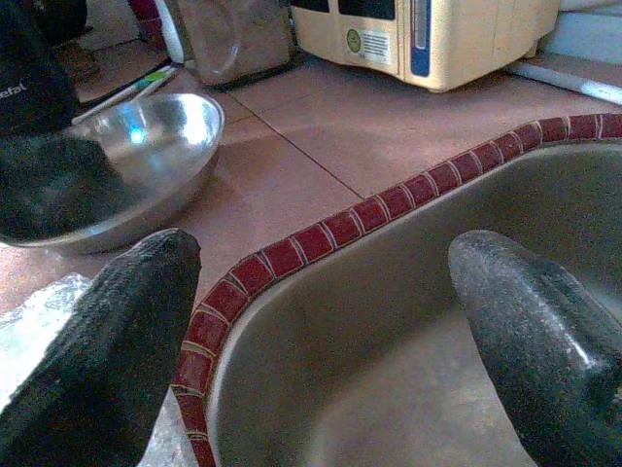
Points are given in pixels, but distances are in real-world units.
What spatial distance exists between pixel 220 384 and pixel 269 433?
7.5cm

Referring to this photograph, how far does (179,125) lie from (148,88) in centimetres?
19.4

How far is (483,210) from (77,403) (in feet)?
0.896

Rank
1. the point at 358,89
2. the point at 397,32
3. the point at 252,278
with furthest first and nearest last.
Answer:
the point at 358,89, the point at 397,32, the point at 252,278

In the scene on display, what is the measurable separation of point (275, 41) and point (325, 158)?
202 millimetres

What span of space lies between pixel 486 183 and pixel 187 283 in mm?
235

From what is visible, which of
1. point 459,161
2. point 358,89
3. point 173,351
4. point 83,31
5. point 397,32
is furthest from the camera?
point 83,31

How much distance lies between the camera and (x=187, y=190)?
0.248 meters

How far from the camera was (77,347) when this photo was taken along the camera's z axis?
0.057 metres

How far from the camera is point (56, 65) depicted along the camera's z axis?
16.11 inches

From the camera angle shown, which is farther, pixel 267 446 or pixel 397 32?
pixel 397 32

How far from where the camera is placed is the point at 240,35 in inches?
15.62

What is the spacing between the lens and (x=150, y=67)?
0.562 m

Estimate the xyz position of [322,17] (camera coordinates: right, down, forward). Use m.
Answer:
(0.012, -0.198, 0.369)

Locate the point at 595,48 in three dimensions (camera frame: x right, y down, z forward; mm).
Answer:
(245, -152, 332)

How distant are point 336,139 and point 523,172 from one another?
138 millimetres

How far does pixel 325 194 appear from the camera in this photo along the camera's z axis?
25.3 cm

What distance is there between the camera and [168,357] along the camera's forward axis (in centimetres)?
7.7

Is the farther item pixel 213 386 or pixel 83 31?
pixel 83 31

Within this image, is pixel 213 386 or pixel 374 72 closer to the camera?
pixel 213 386

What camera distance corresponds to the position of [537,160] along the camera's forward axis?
0.275 m

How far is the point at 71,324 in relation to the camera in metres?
0.061

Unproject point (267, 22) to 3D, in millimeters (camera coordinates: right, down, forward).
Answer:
(-43, -211, 402)
